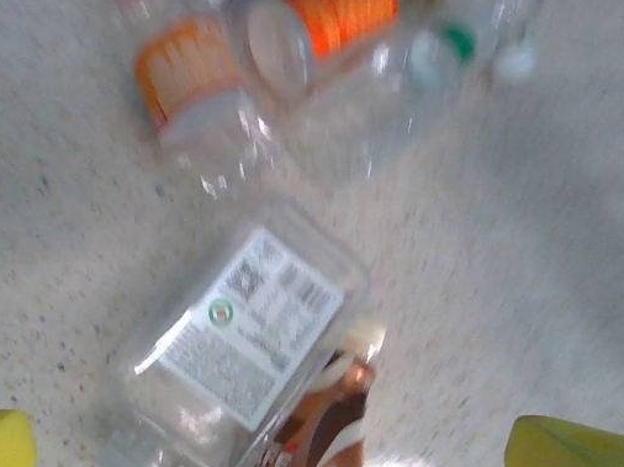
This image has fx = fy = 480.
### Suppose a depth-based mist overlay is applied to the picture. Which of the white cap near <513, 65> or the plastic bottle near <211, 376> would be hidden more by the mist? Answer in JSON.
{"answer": "the white cap"}

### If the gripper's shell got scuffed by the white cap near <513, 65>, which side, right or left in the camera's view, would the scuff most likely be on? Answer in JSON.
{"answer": "right"}

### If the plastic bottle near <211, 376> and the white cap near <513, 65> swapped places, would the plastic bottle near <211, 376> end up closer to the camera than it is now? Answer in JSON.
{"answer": "no"}

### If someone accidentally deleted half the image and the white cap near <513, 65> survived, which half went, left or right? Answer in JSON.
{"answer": "left"}

